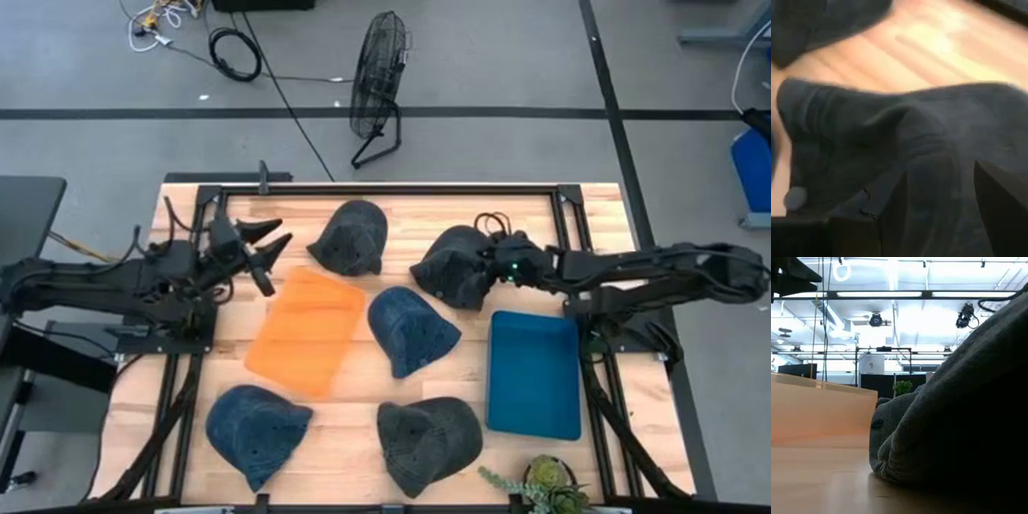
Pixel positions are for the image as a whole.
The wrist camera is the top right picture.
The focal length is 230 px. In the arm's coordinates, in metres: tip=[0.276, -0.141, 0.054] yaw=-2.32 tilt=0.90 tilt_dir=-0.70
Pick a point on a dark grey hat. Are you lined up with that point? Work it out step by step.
Dark grey hat: pixel (938, 178)
Where the gripper would land if lowered vertically: (944, 199)
Error right in the image ≈ -0.004 m
Error up in the image ≈ 0.014 m
Image right, in the arm's axes = (cos(yaw), sin(yaw)) = (cos(-2.32), sin(-2.32)) = (-0.681, -0.732)
Image up, in the arm's axes = (-sin(yaw), cos(yaw)) = (0.732, -0.681)
Move = error right × image right + error up × image up = -0.004 × (-0.681, -0.732) + 0.014 × (0.732, -0.681) = (0.013, -0.007) m
Goal = tip + move = (0.276, -0.141) + (0.013, -0.007) = (0.289, -0.148) m
Distance to move = √(0.013² + (-0.007)²) = 0.015 m
Lined up (within 0.02 m)? 0.015 < 0.02, so yes
